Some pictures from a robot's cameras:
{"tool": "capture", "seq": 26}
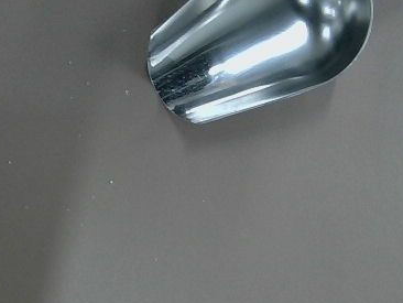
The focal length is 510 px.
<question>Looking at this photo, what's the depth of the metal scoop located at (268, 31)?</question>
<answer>344 mm</answer>
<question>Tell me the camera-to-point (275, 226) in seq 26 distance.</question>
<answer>366 mm</answer>
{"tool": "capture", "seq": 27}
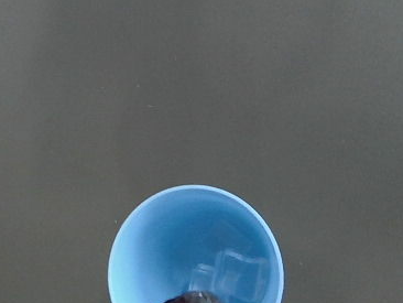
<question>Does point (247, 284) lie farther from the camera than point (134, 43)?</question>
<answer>no</answer>
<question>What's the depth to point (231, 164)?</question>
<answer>310 mm</answer>
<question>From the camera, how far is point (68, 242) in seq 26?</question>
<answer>349 mm</answer>
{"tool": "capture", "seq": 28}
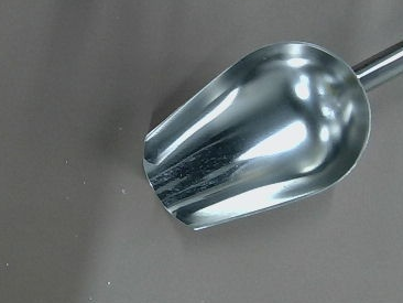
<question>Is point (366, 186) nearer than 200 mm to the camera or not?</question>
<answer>no</answer>
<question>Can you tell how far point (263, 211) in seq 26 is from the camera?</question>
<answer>365 mm</answer>
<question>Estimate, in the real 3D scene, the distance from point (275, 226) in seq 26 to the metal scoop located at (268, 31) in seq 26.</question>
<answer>136 mm</answer>
